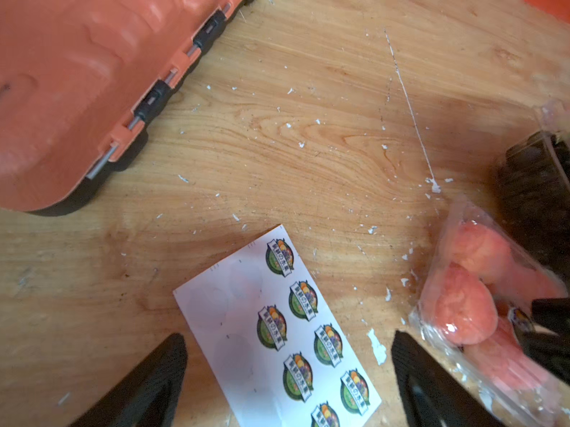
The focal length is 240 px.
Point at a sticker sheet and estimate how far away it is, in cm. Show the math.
Pixel: (290, 373)
Edges: (219, 383), (335, 319)
Apparent size = √((335 - 219)² + (383 - 319)²) = 132 px
True size ≈ 7.4 cm
Distance from the camera = focal length × true size / apparent size = 240 × 7.4 / 132 = 13.5 cm
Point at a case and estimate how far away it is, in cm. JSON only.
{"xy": [60, 75], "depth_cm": 9.1}
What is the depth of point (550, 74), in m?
0.363
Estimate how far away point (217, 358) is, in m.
0.129
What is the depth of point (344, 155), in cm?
19.6
